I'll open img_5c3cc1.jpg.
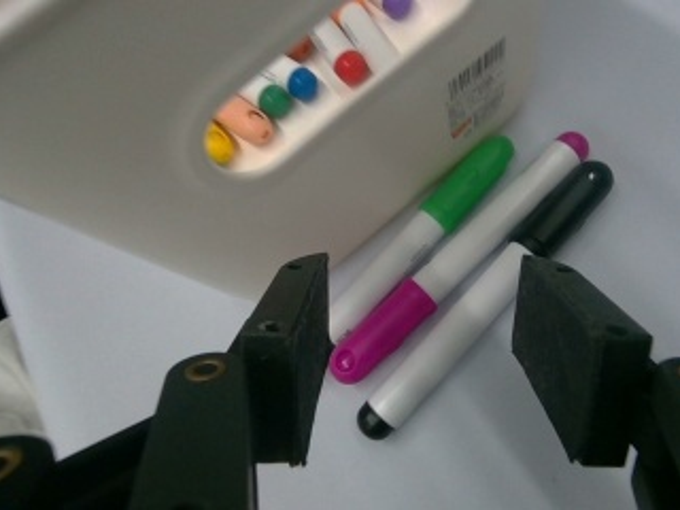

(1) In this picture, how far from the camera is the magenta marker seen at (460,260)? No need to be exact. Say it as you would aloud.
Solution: One hundred seventy-four millimetres
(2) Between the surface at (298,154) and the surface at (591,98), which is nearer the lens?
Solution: The surface at (298,154)
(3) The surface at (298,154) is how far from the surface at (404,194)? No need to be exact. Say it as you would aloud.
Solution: Sixty-seven millimetres
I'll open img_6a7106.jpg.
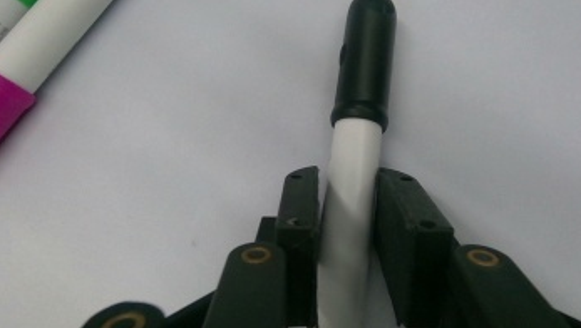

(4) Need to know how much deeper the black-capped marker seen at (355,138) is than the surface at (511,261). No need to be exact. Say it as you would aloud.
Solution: Twenty-seven millimetres
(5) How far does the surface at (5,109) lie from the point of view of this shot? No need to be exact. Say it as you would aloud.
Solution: One hundred seventeen millimetres
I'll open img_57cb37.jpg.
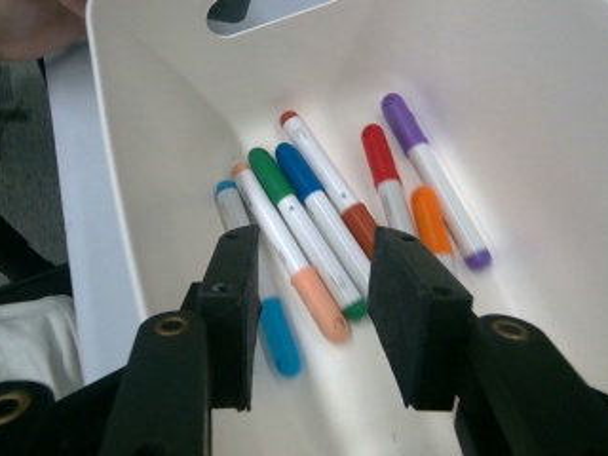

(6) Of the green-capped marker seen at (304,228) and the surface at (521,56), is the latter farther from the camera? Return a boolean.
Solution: False
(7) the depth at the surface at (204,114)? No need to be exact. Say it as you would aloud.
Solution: Two hundred sixty-eight millimetres
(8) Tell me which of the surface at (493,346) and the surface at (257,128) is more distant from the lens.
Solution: The surface at (257,128)
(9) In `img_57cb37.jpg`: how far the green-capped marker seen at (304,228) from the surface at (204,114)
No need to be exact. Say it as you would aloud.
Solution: One hundred one millimetres
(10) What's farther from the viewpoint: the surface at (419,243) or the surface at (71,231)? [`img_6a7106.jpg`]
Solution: The surface at (71,231)
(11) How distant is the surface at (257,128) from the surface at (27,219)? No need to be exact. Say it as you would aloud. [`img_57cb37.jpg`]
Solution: One thousand thirty-three millimetres
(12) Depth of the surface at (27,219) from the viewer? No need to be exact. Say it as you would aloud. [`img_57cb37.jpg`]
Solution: One thousand fifty millimetres
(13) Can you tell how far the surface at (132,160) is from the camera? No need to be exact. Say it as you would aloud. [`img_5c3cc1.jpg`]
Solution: Ninety-nine millimetres
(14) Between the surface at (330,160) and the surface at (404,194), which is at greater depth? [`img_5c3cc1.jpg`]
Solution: The surface at (404,194)
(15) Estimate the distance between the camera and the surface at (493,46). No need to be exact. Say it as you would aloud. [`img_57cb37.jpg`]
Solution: Two hundred seventeen millimetres
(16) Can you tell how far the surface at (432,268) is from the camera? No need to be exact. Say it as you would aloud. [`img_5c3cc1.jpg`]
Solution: One hundred seventy-six millimetres
